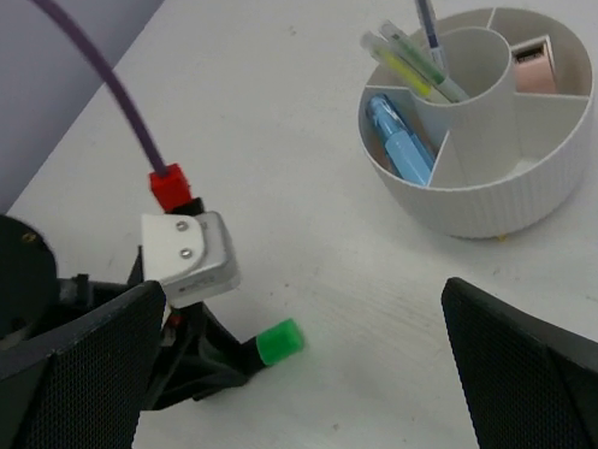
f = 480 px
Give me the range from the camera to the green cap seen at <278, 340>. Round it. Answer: The green cap seen at <278, 340> is at a depth of 37 centimetres.
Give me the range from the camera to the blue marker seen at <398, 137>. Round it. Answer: The blue marker seen at <398, 137> is at a depth of 33 centimetres.
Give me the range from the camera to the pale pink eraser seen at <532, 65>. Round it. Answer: The pale pink eraser seen at <532, 65> is at a depth of 30 centimetres.
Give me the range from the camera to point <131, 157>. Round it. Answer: Point <131, 157> is at a depth of 60 centimetres.
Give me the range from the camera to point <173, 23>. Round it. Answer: Point <173, 23> is at a depth of 71 centimetres.
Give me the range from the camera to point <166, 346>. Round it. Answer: Point <166, 346> is at a depth of 28 centimetres.
